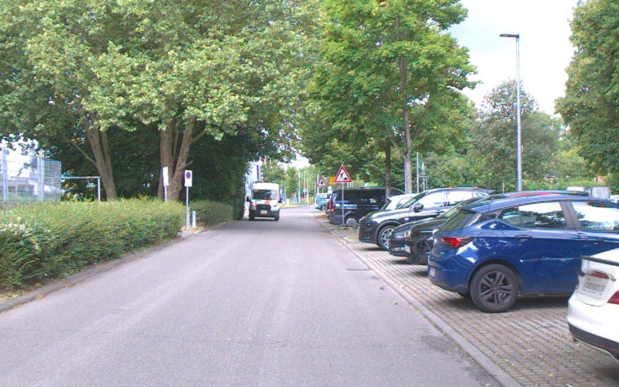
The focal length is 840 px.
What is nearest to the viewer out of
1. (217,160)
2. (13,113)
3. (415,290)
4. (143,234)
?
(415,290)

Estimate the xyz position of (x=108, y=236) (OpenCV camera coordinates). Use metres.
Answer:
(-4.13, 0.83, 17.36)

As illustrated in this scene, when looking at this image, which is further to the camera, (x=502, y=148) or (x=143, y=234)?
(x=502, y=148)

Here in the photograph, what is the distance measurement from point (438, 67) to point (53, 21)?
17.4m

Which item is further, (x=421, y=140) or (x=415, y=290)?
(x=421, y=140)

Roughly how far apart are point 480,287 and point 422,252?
17.1 feet

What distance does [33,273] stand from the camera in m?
13.4

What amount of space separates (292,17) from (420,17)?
8683mm

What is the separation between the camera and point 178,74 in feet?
116

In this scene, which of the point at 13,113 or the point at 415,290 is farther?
the point at 13,113

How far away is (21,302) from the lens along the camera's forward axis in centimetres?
1194

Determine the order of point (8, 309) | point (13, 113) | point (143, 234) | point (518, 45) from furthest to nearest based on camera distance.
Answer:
point (13, 113) > point (518, 45) > point (143, 234) > point (8, 309)

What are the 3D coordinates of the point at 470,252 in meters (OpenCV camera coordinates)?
(2.13, 0.75, 11.14)

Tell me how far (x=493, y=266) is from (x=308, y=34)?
35.0 m

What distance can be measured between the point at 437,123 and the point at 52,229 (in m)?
24.2

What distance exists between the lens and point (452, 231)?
456 inches

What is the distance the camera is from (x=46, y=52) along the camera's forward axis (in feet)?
115

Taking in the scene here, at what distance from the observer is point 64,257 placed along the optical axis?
14.4 meters

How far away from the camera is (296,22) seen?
4159 cm

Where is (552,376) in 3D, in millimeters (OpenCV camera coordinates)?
(2102, 1513, 7282)

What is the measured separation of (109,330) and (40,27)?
109 feet

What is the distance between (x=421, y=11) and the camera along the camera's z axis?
1105 inches

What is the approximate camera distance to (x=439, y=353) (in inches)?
334
